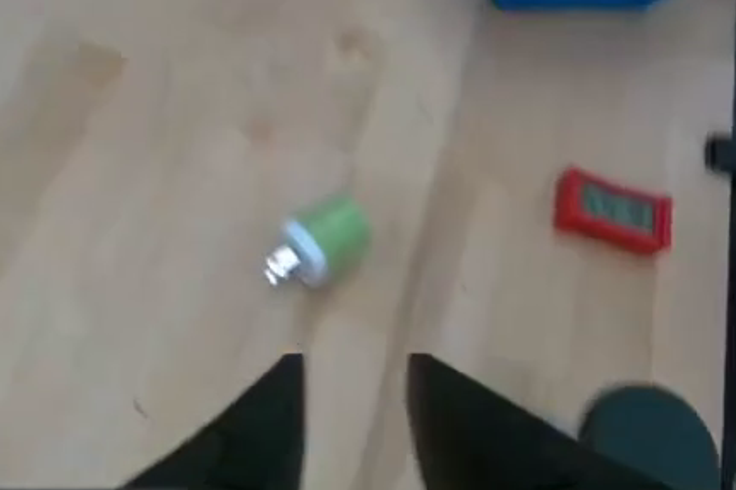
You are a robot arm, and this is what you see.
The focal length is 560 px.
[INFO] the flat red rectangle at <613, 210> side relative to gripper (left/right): right
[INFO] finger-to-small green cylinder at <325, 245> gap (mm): 149
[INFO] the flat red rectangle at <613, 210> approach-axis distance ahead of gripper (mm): 204
